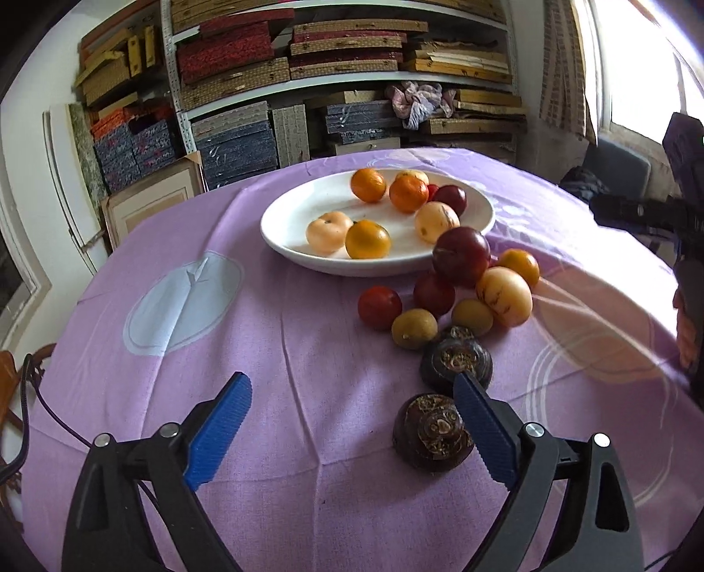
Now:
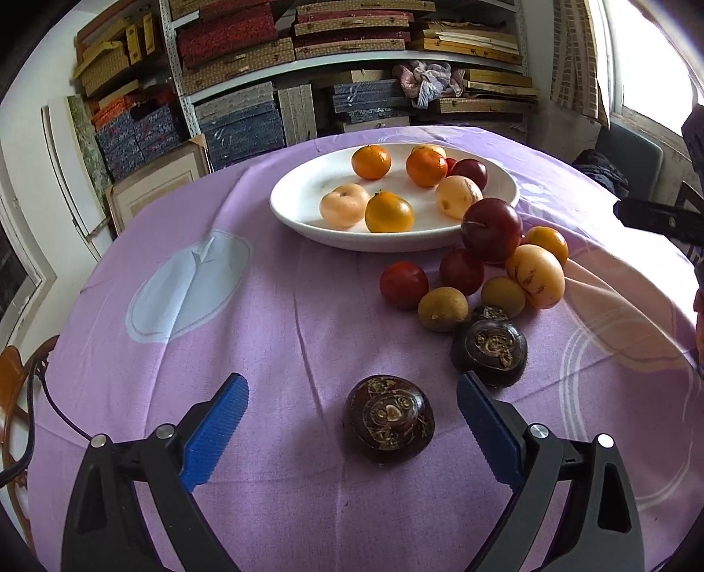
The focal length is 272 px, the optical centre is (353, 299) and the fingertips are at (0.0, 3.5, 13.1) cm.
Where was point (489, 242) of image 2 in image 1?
[457, 267]
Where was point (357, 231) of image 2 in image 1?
[338, 257]
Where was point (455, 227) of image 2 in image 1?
[427, 254]
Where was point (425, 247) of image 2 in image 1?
[401, 271]
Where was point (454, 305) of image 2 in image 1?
[424, 326]
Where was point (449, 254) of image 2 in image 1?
[422, 278]
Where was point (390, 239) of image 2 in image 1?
[368, 265]
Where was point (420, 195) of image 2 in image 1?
[401, 221]
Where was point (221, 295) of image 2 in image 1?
[214, 313]
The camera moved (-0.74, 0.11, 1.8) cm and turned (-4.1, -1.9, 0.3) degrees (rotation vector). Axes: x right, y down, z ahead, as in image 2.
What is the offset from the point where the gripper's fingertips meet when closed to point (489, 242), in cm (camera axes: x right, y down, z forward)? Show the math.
In image 1: (457, 267)
Lens distortion: too large to triangulate
Depth by eye ≈ 13.9 cm
Right of the camera ≈ 7.8 cm
Down from the camera ≈ -3.3 cm
Offset = (right, down, depth) - fingertips = (7.8, -3.3, 13.9) - (0.0, 3.5, 13.1) = (7.8, -6.8, 0.8) cm
Would closing now pinch that exact spot? no
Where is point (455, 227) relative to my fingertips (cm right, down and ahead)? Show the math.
In image 1: (427, 254)
Lens distortion: too large to triangulate
Depth by eye ≈ 16.7 cm
Right of the camera ≈ 6.8 cm
Down from the camera ≈ -4.8 cm
Offset = (right, down, depth) - fingertips = (6.8, -4.8, 16.7) - (0.0, 3.5, 13.1) = (6.8, -8.3, 3.6) cm
Would closing now pinch that exact spot? no
